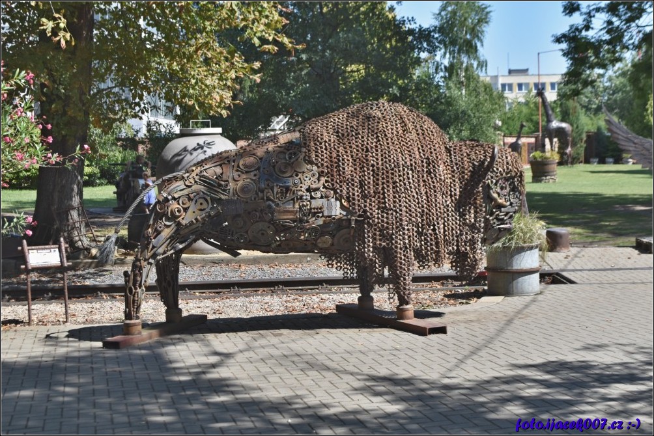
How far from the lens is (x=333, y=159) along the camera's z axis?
8891 mm

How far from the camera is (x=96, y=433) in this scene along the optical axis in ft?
19.1

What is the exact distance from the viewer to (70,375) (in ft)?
24.1

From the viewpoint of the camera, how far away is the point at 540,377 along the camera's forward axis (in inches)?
294

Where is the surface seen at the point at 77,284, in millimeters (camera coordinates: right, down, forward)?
(-3914, 1049, 12398)

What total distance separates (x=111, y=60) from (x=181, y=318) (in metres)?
6.49

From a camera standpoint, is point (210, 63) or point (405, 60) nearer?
point (210, 63)

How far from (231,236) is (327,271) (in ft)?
17.6

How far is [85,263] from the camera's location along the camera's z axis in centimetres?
1503

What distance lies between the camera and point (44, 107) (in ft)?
47.3

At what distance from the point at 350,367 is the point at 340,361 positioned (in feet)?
0.83

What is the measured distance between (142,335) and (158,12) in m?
7.12

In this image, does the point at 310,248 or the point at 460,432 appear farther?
the point at 310,248

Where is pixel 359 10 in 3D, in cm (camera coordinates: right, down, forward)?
(101, -653, 2484)

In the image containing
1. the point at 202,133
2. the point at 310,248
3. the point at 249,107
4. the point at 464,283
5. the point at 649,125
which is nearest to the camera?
the point at 310,248

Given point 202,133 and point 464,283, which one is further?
point 202,133

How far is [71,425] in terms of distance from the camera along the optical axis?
19.5 feet

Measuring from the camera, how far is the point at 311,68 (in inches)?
970

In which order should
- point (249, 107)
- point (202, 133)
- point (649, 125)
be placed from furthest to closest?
point (649, 125) → point (249, 107) → point (202, 133)

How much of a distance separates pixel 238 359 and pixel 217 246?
170 centimetres

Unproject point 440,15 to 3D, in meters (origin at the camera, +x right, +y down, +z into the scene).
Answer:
(4.00, -7.14, 27.78)

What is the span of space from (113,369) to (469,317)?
4732 mm

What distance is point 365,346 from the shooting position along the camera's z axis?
8711 mm
